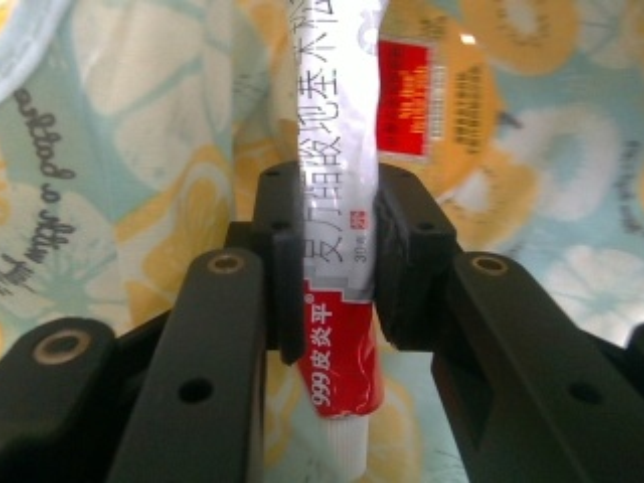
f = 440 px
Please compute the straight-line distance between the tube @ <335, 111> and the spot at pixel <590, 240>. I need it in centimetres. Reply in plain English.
About 12.3 cm.

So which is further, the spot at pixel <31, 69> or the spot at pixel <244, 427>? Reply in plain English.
the spot at pixel <31, 69>

